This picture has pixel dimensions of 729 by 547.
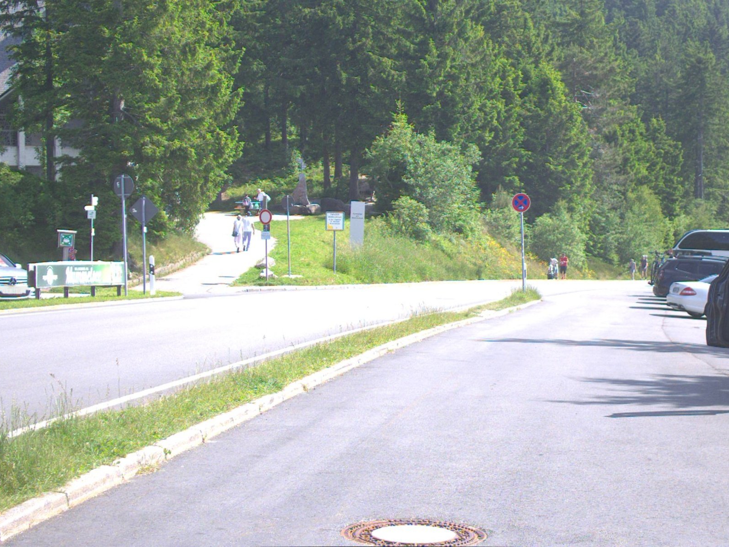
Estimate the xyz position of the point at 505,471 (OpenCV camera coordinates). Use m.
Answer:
(0.96, 1.33, 10.61)

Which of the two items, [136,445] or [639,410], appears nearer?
[136,445]

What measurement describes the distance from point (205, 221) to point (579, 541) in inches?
2440

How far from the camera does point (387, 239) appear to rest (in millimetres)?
79484

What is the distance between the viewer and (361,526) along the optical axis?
28.0 feet

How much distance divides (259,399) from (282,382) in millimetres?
1087

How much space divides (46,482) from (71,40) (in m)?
65.1

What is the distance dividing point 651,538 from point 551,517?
2.95ft

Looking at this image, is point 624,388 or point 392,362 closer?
point 624,388

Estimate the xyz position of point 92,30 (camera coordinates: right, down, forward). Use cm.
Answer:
(-1031, -914, 5920)

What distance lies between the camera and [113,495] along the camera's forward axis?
9.31 m

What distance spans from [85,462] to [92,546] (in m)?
1.87

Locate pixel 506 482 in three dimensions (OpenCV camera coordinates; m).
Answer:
(0.92, 1.34, 10.12)

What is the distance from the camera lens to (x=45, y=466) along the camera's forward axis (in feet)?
29.1

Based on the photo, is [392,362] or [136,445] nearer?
[136,445]

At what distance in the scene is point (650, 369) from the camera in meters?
19.5

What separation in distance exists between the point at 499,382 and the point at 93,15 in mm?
45058

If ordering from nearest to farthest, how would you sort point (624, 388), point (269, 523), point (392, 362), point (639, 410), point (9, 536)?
point (9, 536) < point (269, 523) < point (639, 410) < point (624, 388) < point (392, 362)

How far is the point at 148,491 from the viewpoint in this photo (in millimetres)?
9578

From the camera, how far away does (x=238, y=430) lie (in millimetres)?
12543

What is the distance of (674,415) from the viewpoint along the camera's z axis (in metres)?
14.1

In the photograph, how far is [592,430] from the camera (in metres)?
12.9

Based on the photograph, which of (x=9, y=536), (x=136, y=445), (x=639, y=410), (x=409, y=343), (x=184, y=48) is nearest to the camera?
(x=9, y=536)
